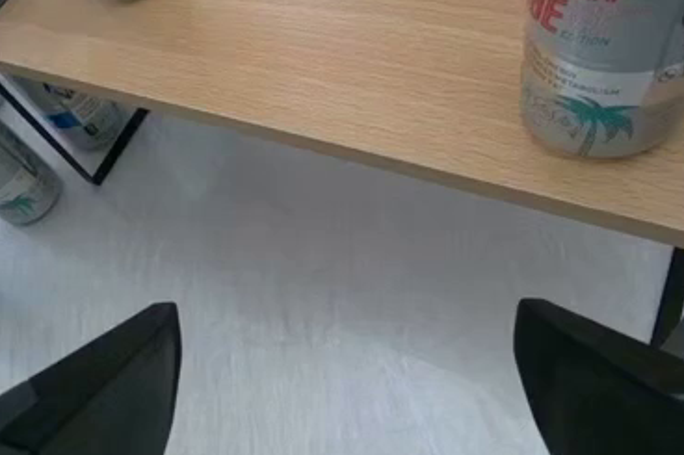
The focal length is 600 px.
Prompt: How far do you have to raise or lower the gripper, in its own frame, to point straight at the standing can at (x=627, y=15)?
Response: up: 5.5 cm

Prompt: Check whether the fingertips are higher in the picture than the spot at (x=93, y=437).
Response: yes

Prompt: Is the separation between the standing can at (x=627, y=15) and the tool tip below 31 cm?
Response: yes

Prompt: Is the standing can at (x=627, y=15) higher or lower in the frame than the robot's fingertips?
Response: higher

